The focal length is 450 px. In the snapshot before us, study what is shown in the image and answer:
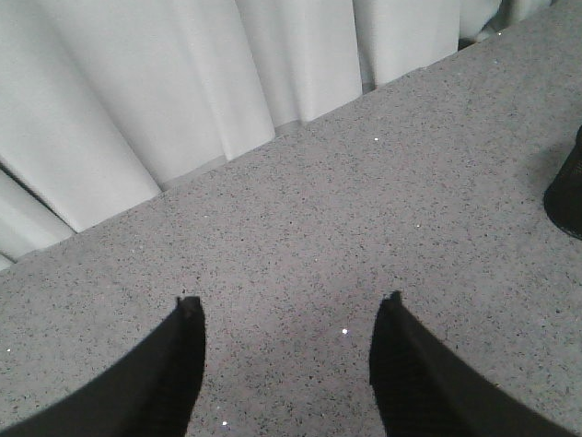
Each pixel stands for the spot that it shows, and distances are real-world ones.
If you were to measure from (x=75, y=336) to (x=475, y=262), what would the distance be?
0.41 meters

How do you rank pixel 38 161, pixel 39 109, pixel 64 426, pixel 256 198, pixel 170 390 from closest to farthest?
pixel 64 426 → pixel 170 390 → pixel 39 109 → pixel 38 161 → pixel 256 198

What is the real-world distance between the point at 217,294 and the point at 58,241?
203 mm

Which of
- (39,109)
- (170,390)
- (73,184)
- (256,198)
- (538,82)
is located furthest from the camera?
(538,82)

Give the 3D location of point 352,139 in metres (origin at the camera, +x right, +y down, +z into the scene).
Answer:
(0.076, -0.098, 0.562)

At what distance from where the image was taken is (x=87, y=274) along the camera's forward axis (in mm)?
499

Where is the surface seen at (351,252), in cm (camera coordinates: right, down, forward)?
(6.4, 3.5, 48.0)

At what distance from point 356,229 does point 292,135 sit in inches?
6.32

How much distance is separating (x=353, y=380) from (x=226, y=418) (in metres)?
0.12

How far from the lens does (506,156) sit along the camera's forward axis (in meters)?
0.53

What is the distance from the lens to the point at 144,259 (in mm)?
502

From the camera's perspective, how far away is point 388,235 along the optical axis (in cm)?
48.6

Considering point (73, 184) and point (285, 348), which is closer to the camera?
point (285, 348)

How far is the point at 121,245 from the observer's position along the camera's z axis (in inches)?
20.25

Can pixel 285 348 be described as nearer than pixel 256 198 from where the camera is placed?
Yes

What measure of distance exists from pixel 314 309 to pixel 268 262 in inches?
2.83

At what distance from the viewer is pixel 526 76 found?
590mm

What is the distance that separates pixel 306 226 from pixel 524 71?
364 millimetres

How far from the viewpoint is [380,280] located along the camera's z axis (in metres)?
0.46

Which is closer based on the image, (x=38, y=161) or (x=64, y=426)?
(x=64, y=426)

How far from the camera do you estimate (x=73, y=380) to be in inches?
17.28

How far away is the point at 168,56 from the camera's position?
0.43m

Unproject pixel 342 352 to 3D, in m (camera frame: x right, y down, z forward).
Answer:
(0.047, 0.123, 0.425)
